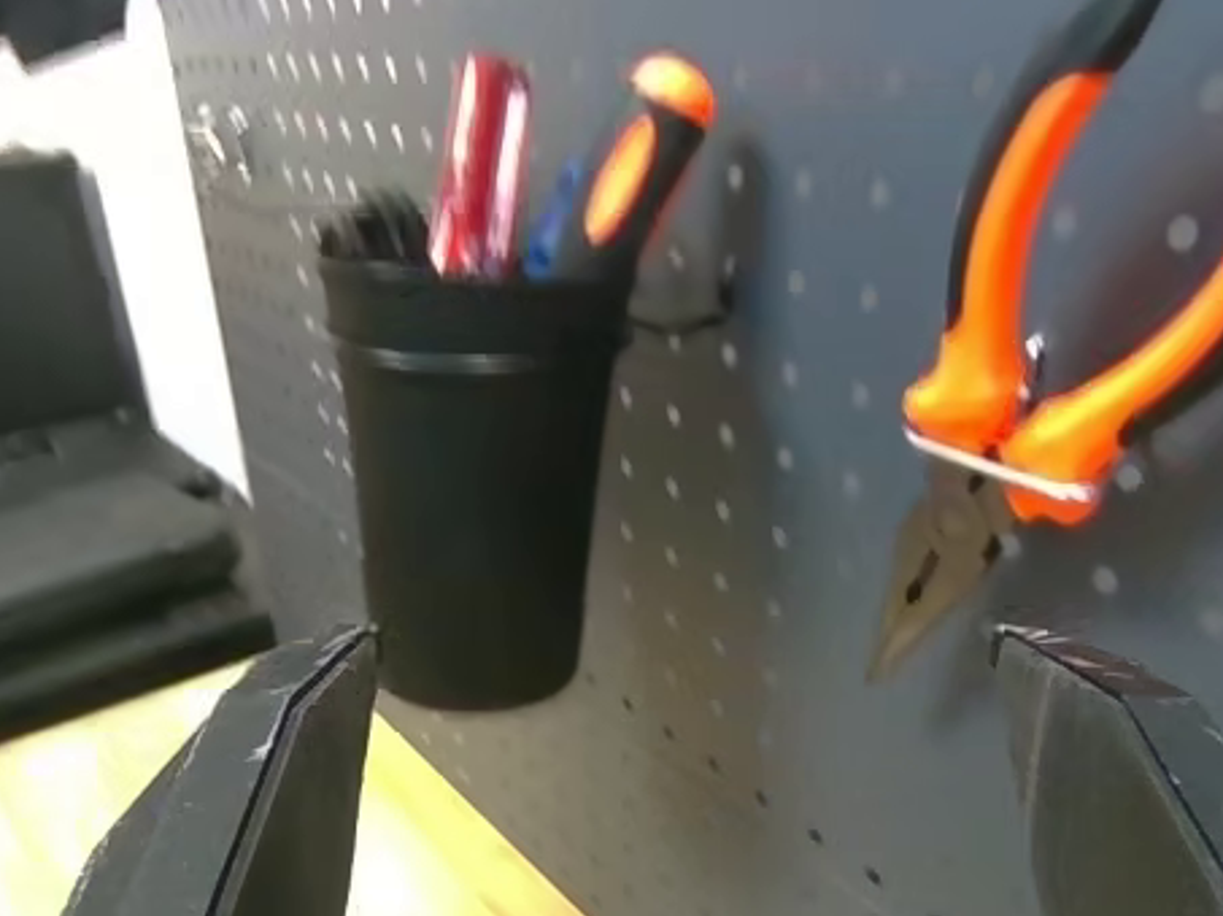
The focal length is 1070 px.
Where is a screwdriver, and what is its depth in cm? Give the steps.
Location: (643, 155)
Edges: (590, 154), (670, 194)
Size in the image = √((670 - 590)² + (194 - 154)²) = 89 px
True size ≈ 2.4 cm
Depth = focal length · true size / size in the image = 1070 · 2.4 / 89 = 28.9 cm
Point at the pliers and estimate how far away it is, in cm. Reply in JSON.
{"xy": [1013, 460], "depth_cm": 21.2}
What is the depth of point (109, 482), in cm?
116.7
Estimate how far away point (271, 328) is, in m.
0.611
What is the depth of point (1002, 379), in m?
0.210
